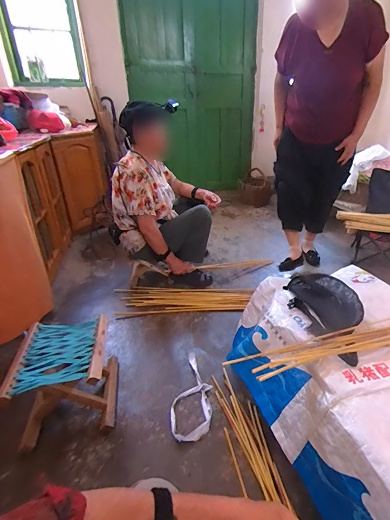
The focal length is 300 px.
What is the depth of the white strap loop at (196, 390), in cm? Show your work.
Opposite edges: (191, 352), (191, 442)
Real span ~ 31.6 cm
Span in pixels = 442 - 352 = 90 px
Depth = focal length * real span / span in pixels = 300 * 31.6 / 90 = 105.3 cm
